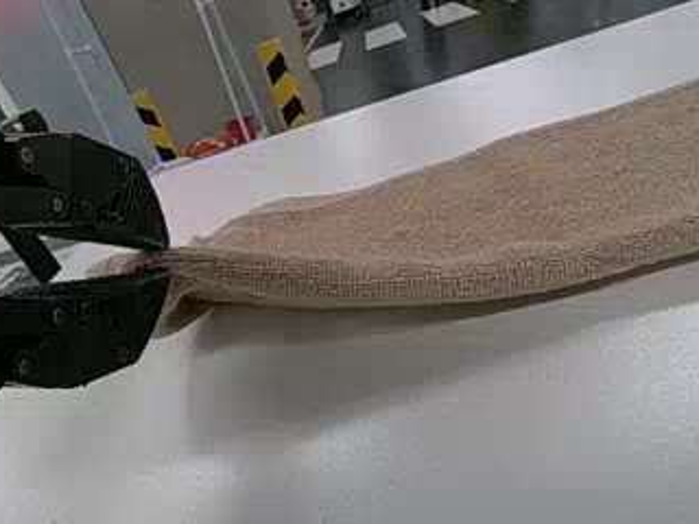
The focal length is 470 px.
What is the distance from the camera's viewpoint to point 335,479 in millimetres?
160

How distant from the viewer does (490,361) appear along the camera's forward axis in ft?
0.608

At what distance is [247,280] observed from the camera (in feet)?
0.677

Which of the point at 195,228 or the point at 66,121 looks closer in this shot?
the point at 195,228

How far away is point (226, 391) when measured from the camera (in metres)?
0.214

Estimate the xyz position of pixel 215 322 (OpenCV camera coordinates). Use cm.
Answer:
(-7.6, 3.4, 26.4)

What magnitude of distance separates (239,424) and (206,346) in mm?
66

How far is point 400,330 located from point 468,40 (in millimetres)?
5156

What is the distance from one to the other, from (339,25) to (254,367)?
10.034 metres

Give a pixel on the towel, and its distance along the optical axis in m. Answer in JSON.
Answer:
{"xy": [520, 230], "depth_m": 0.232}

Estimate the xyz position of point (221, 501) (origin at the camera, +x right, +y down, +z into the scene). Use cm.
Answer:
(-4.6, 8.5, 16.6)

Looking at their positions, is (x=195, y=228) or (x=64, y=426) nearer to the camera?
(x=64, y=426)

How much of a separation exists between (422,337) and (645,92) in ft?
0.907

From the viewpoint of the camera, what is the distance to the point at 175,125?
2.131 metres

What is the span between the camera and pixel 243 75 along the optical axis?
194.6 cm

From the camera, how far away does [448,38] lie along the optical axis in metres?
5.175

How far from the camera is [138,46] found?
1.956 meters

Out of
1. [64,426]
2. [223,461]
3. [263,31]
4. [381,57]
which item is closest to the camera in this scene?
[223,461]
